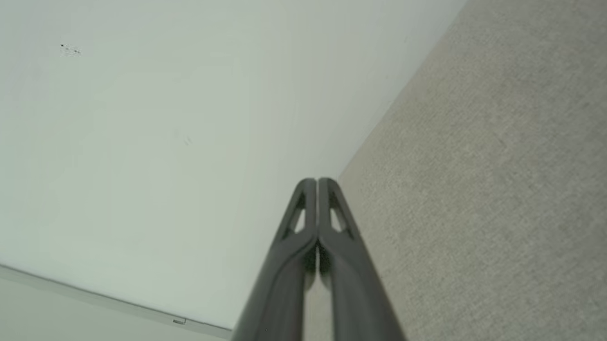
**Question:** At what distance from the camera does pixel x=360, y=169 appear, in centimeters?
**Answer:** ~42.8 centimeters

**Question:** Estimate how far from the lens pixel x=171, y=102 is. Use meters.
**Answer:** ~0.663 meters

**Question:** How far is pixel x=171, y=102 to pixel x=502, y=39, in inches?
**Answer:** ~22.6 inches

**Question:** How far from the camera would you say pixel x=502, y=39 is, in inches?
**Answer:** ~10.3 inches

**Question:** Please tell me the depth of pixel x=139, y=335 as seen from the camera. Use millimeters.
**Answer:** ~1062 millimeters

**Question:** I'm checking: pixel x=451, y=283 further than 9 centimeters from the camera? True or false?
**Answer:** True

